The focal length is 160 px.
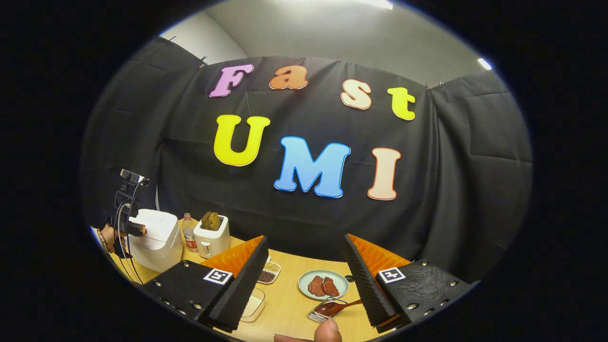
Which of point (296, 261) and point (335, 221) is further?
point (335, 221)

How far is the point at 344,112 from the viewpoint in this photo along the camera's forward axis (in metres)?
0.746

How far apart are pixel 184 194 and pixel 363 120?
122.9cm

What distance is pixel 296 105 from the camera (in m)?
0.737

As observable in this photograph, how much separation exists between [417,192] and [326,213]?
0.569m

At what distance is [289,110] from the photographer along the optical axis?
0.740m

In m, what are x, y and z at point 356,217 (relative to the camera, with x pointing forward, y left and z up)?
(0.764, -0.283, -0.272)

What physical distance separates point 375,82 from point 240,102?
83.5 cm

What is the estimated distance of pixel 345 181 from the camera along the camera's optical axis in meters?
0.768

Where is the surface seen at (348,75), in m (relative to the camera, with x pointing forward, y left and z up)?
(0.716, -0.265, 0.681)

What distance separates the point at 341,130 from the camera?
2.478ft

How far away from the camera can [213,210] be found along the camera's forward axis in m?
0.788

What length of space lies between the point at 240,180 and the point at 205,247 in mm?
445

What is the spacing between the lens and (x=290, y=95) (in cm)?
72.5

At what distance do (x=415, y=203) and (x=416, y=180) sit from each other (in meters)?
0.154

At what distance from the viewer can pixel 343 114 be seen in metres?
0.747

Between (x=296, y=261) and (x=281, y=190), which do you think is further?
(x=281, y=190)

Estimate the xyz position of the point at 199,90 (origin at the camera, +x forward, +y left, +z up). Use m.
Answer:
(0.694, 0.720, 0.650)

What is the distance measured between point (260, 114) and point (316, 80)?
391 mm

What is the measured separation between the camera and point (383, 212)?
0.748m
